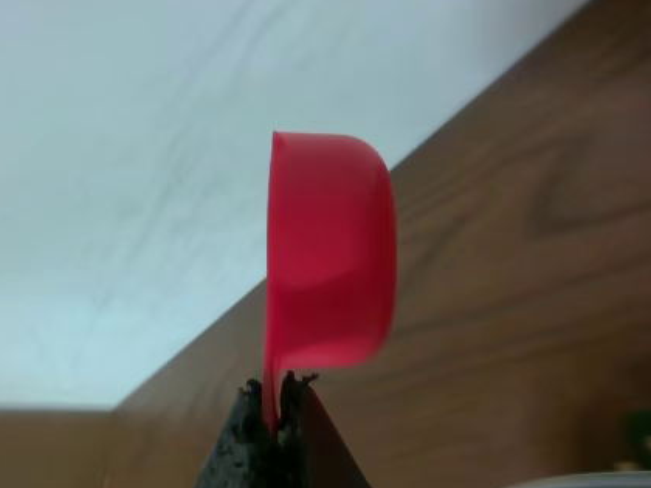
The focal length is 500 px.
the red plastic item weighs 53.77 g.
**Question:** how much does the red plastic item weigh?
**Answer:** 53.77 g

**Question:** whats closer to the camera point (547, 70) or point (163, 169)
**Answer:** Point (547, 70).

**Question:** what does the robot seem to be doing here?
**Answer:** it seems to be moving something it's gripping above a wooden surface.

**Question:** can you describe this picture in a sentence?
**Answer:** a bright red plastic scoop-like object is held up by dark gripper tips, with a blurry brown wood-grain surface and a pale white area behind it.

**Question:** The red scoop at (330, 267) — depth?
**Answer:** 3.7 inches.

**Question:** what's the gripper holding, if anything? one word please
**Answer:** scoop

